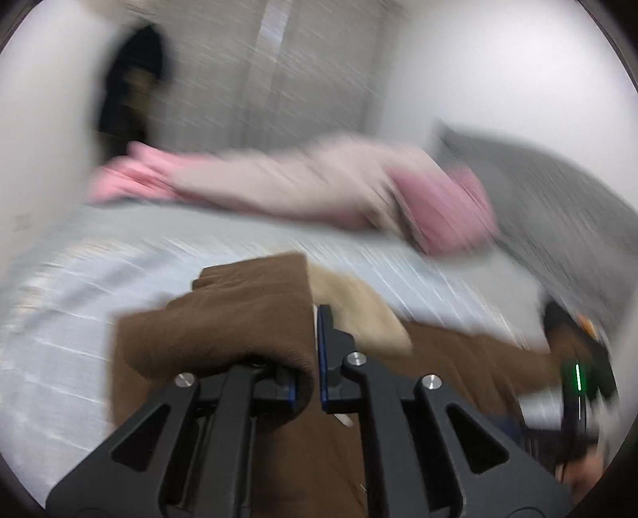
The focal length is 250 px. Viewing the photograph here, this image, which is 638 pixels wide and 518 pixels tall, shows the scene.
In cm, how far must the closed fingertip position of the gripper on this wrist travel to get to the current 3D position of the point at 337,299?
26.9

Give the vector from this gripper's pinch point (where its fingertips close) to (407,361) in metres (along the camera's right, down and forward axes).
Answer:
(0.138, 0.119, 0.178)

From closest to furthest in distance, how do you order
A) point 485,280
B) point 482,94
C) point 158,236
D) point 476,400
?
point 476,400
point 158,236
point 485,280
point 482,94

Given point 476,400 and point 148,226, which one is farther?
point 148,226

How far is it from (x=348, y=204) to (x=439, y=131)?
4.265 feet

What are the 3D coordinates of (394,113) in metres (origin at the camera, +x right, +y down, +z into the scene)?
(0.785, -1.333, 1.949)

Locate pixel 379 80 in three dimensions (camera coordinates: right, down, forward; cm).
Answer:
(68.0, -174.9, 193.4)

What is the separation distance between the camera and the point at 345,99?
76.93 inches

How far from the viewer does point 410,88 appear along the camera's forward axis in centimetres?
168.8

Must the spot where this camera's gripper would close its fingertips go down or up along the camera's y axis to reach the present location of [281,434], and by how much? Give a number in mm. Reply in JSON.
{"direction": "down", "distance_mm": 148}

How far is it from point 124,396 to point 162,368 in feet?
0.630

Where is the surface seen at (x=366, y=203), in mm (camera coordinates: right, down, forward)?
(178, -167, 770)

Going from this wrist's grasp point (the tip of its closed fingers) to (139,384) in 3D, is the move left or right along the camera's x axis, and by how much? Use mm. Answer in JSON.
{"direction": "left", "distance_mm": 187}

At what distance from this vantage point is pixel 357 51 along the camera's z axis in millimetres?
1683

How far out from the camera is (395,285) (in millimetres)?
552

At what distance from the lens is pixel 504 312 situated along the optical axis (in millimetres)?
530

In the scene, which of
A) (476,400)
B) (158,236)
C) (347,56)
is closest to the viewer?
(476,400)

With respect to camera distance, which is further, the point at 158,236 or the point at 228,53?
the point at 228,53

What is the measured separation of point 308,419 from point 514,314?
698 millimetres

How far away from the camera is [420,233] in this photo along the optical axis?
2.561 feet

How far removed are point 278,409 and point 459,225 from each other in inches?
36.01

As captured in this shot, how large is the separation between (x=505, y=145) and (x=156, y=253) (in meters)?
1.694

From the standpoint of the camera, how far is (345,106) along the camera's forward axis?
6.547 feet

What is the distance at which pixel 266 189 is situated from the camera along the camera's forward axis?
2.392 feet

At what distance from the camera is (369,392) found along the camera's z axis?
6.3cm

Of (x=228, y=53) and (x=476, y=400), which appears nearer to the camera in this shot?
(x=476, y=400)

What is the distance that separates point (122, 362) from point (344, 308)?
1.087ft
